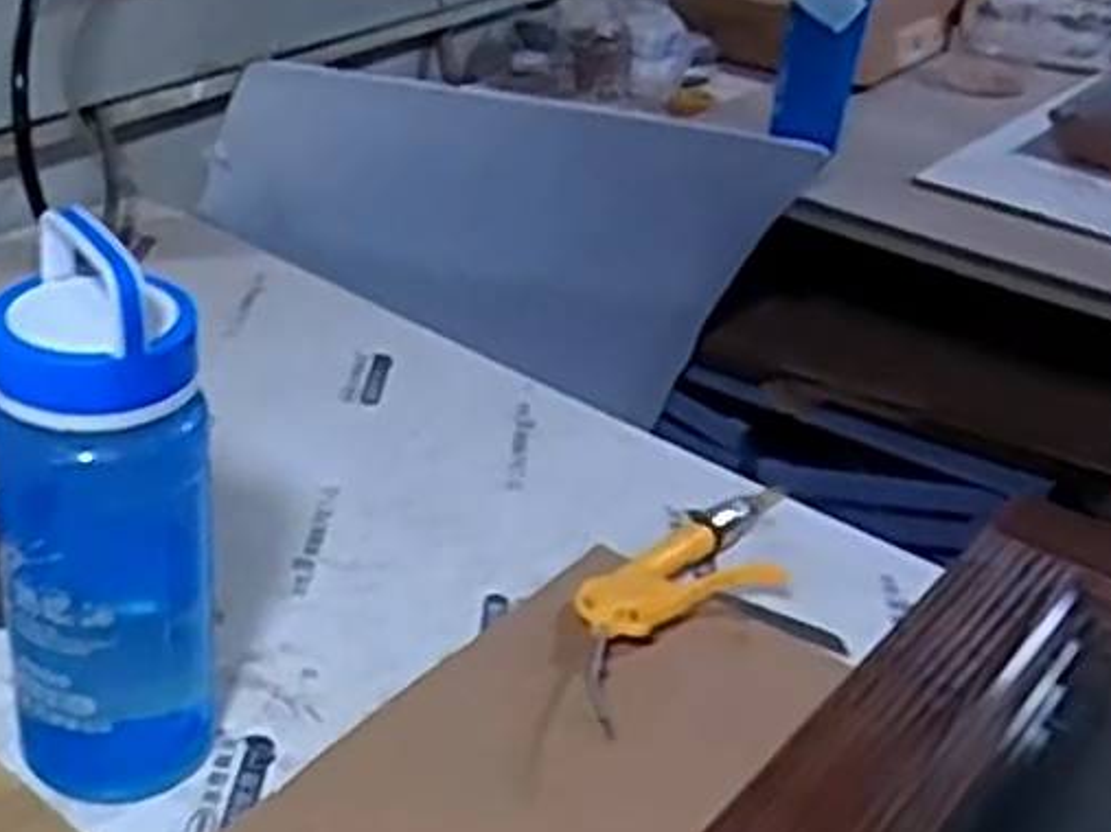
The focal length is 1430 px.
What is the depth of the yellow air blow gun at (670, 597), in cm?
88.7
